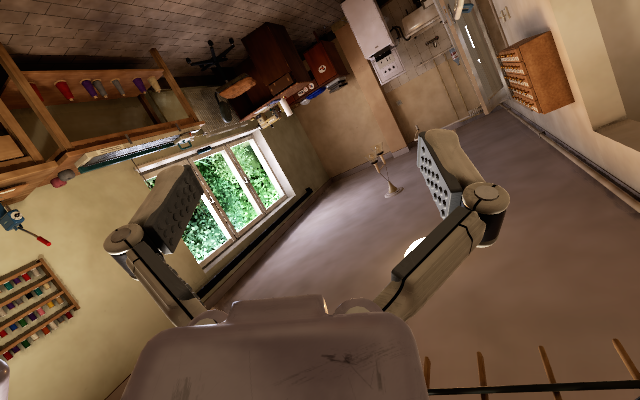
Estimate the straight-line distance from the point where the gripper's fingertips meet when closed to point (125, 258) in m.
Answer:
0.071

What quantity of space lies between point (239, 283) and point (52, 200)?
178.8cm

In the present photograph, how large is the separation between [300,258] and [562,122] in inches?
94.11

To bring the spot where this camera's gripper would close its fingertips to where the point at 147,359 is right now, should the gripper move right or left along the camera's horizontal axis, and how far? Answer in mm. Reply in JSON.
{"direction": "left", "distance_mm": 25}

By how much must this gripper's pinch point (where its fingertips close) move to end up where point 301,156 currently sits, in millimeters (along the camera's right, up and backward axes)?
(-334, 785, -5550)

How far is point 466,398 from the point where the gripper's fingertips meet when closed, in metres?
1.244

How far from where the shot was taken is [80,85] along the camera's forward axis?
2404mm

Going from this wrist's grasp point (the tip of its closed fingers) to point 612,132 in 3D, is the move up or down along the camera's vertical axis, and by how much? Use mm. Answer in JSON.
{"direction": "up", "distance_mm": 311}

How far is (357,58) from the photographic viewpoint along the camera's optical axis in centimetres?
506.8

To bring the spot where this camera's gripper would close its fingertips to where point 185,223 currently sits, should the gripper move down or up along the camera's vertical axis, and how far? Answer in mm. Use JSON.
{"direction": "down", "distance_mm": 25}

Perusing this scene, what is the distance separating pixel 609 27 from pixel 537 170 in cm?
95.8

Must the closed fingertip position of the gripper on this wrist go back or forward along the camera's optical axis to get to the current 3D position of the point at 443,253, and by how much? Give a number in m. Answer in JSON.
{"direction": "back", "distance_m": 0.053}

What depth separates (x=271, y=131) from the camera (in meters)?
5.130

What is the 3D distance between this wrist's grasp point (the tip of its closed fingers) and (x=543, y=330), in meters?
1.381

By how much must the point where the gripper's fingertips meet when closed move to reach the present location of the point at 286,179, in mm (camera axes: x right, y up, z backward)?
(-540, 319, -4903)

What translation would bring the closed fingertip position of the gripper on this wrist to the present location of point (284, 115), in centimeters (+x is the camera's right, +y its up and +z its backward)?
(-64.7, 154.0, -555.1)

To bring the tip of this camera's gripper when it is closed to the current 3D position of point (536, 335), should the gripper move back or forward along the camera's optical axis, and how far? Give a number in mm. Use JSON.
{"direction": "forward", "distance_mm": 991}

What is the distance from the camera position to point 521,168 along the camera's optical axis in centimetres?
247.0

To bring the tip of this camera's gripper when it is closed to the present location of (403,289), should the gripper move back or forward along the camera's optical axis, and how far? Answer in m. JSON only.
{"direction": "back", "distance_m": 0.056}

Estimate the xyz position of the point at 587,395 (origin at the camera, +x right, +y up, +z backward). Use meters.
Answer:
(0.762, -0.557, -0.879)
